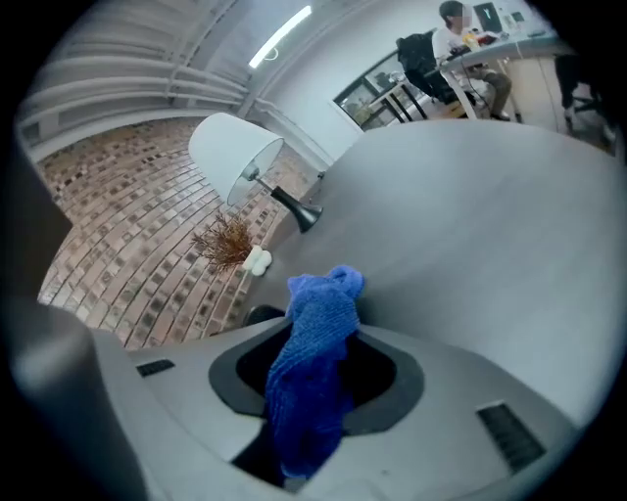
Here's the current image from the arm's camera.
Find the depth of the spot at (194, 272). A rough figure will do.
approximately 0.57 metres
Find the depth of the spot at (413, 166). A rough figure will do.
approximately 0.18 metres
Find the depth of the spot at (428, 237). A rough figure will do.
approximately 0.12 metres
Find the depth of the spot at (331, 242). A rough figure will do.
approximately 0.26 metres
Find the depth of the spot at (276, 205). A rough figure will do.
approximately 1.32 metres
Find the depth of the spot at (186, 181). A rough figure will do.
approximately 0.75 metres
